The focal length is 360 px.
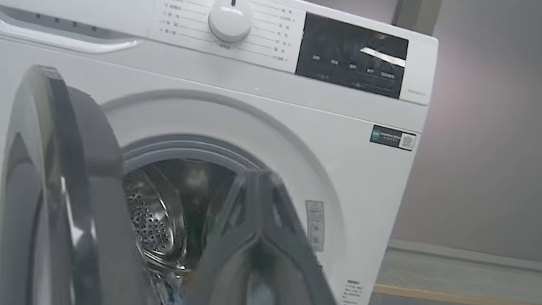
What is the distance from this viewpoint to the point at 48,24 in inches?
16.52

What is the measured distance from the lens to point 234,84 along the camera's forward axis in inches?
18.39

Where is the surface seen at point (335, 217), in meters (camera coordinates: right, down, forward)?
(0.096, 0.097, 0.547)

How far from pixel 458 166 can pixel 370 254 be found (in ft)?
3.708

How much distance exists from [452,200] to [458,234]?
0.173 meters

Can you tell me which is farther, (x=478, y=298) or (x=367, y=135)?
(x=478, y=298)

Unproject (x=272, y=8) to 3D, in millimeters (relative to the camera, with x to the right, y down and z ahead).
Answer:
(2, -186, 462)

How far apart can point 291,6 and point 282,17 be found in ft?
0.063

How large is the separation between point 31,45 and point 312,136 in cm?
36.6

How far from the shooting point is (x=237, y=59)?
0.465m

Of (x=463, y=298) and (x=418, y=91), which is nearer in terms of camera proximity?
(x=418, y=91)

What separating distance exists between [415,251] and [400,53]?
1.287 m

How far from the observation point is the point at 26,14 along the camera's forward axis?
413mm

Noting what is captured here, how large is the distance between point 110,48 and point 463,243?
166.6 cm

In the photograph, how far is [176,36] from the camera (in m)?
0.447

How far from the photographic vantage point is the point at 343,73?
0.487m

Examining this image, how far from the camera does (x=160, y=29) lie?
0.443 m

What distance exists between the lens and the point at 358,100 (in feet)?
1.627

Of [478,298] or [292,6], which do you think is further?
[478,298]

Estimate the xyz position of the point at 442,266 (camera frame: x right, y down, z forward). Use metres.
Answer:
(0.703, 0.471, 1.509)

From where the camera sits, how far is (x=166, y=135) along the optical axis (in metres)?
0.486
